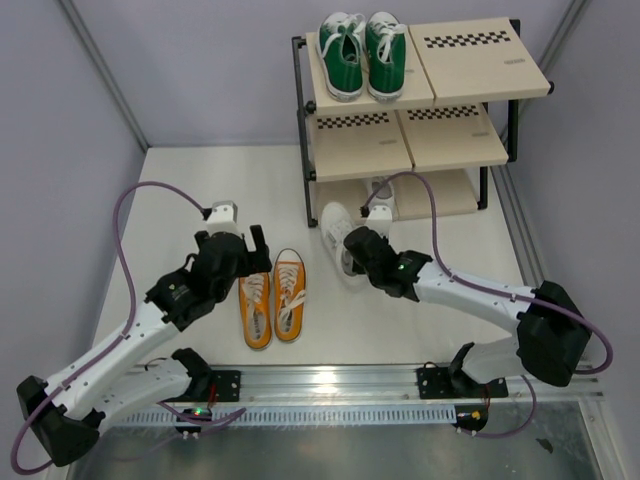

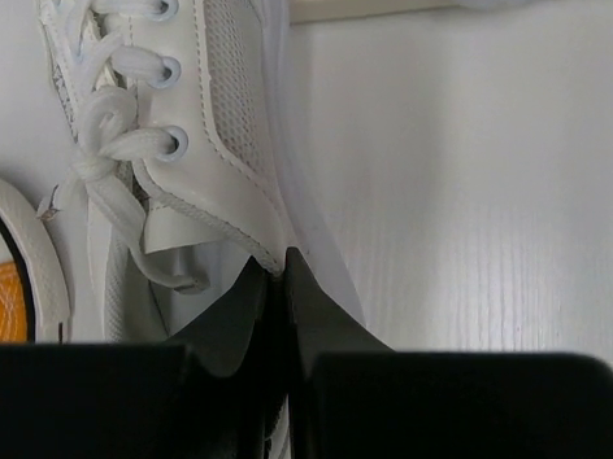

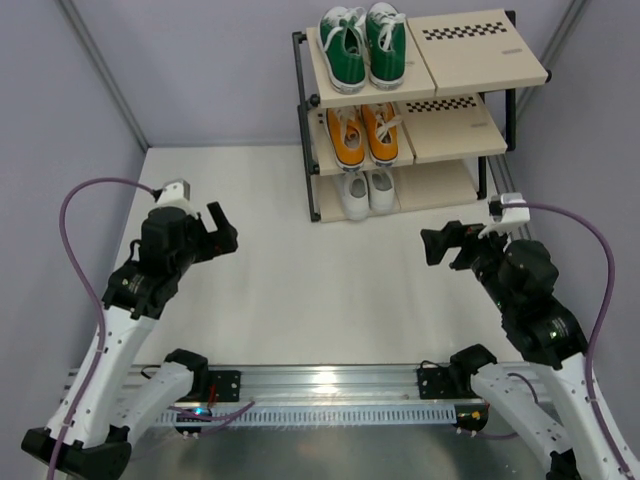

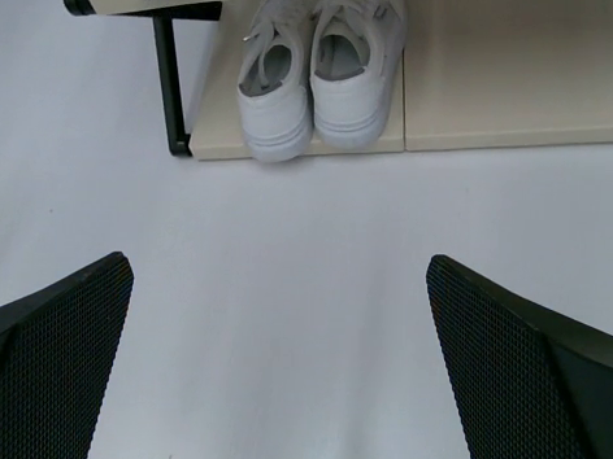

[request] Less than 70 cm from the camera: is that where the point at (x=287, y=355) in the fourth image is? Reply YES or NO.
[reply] YES
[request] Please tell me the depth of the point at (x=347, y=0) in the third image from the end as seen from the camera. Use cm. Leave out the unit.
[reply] 24
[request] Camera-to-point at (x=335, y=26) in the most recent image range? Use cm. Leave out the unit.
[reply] 47
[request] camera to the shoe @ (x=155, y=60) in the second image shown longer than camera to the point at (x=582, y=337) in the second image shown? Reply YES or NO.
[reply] NO
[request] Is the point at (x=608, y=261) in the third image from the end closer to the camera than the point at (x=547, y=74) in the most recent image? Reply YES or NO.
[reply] YES
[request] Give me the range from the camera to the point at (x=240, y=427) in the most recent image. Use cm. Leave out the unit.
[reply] 43
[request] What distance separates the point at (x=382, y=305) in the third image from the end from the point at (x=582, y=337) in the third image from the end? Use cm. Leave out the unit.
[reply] 9
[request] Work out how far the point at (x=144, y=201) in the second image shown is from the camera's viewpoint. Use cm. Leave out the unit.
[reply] 13
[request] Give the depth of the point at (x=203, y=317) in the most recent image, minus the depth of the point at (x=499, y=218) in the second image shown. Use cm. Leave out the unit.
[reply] 23
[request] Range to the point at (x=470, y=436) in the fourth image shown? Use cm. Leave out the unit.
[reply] 12
